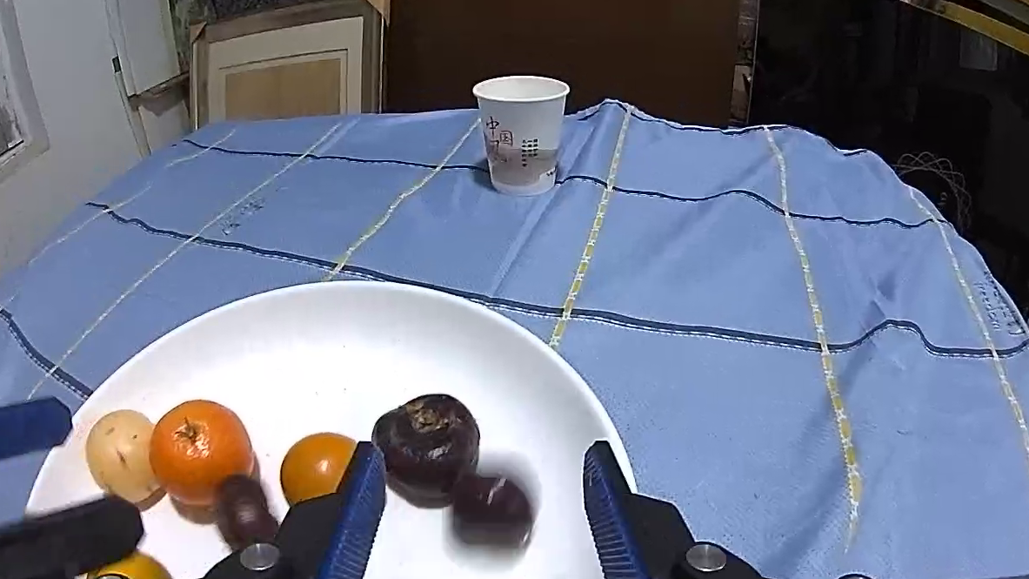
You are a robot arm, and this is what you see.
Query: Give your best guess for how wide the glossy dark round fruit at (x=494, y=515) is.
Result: approx. 1.1 inches
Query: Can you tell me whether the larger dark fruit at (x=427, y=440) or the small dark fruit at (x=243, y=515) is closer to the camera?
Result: the small dark fruit
